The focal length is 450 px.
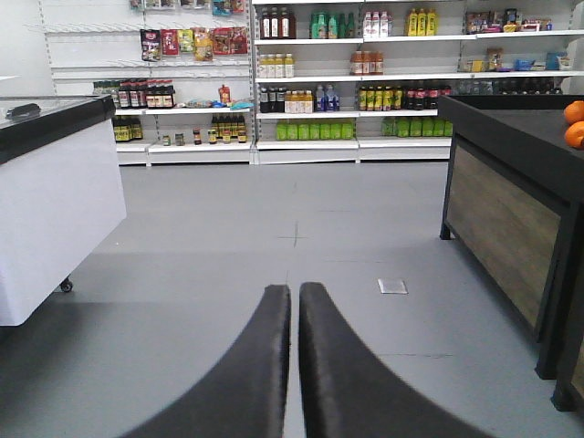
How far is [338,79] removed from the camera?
3.754 metres

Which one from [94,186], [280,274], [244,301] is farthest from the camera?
[280,274]

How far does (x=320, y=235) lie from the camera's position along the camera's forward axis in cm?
248.7

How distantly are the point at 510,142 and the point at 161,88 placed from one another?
10.210ft

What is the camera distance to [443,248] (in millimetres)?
2307

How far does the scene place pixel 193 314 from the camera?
1805 millimetres

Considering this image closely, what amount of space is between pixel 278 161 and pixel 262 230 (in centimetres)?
143.3

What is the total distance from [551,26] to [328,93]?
72.31 inches

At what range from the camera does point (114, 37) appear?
3946 mm

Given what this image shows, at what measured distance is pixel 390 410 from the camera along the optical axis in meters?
0.065

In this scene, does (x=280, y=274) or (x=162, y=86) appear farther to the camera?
(x=162, y=86)

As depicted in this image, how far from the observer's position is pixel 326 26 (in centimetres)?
364.1

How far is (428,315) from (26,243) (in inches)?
54.95

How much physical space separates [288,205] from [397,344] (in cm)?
147.7

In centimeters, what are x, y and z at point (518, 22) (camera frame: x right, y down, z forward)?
(183.7, -148.0, 366.7)

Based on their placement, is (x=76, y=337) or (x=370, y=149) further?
(x=370, y=149)

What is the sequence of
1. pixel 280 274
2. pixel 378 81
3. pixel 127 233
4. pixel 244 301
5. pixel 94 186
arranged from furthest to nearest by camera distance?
pixel 378 81, pixel 127 233, pixel 280 274, pixel 244 301, pixel 94 186

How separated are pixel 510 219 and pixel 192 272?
137.2 centimetres

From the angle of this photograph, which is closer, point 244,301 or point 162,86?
point 244,301

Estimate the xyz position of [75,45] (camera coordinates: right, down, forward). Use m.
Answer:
(-1.879, -1.403, 3.976)

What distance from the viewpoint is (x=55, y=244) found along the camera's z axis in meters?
1.378

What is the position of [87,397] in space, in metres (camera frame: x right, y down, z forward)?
(-0.624, 0.590, 1.400)

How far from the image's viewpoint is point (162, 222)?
2.720 meters
